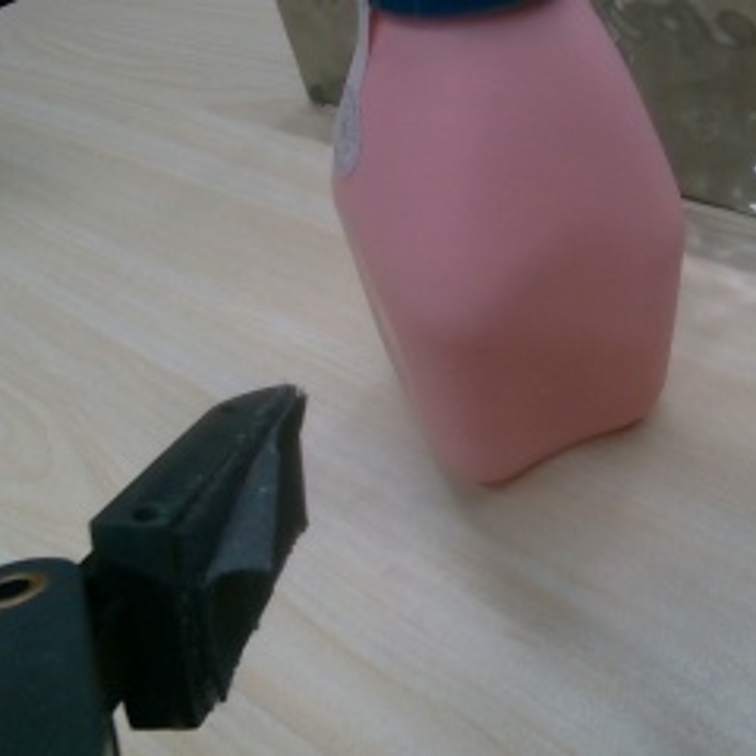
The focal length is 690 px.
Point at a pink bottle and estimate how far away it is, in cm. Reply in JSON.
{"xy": [511, 209], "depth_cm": 12.4}
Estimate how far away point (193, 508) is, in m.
0.067
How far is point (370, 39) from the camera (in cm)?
11.8
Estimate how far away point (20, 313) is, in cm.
25.5
